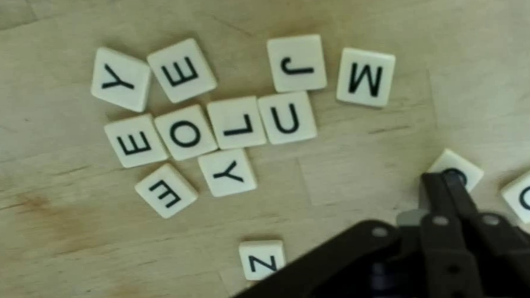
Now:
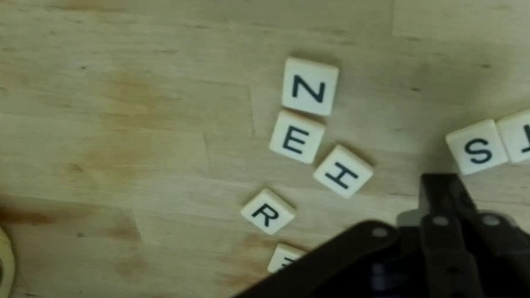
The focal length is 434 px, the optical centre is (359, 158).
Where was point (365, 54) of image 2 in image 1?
[298, 224]
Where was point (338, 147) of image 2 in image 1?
hidden
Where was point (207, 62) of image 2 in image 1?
[180, 262]
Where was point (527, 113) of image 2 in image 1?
hidden
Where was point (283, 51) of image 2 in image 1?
[235, 238]
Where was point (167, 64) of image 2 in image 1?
[151, 271]
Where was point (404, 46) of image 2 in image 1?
[326, 211]
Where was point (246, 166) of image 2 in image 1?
out of view
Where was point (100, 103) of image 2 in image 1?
out of view
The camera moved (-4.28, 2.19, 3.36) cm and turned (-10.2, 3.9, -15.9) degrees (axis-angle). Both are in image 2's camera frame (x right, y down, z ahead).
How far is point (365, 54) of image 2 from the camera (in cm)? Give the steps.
In image 1: (298, 224)
Lens distortion: small
Without the rotation = (298, 224) rotated by (10.2, -3.9, 15.9) degrees = (263, 124)
Disparity in x = 263 − 365 = -102 px
Pixels from centre = 263 − 359 = -96 px
Depth = (focal length × move right − pixels from centre × move ahead) / disparity = (434 × (-4.28) − (-96) × 3.36) / (-102) = (-1857.52 − (-322.56)) / (-102) = -1534.96 / (-102) = 15.0 cm
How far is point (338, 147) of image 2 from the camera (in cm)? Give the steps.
In image 1: hidden, so can't triangulate
Estimated depth ≈ 17.0 cm
